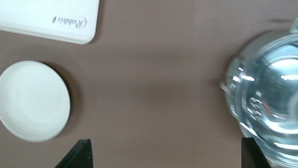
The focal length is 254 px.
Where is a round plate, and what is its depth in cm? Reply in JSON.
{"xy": [32, 100], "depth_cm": 62.5}
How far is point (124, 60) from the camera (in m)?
0.590
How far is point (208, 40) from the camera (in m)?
0.562
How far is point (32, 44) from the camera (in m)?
0.612
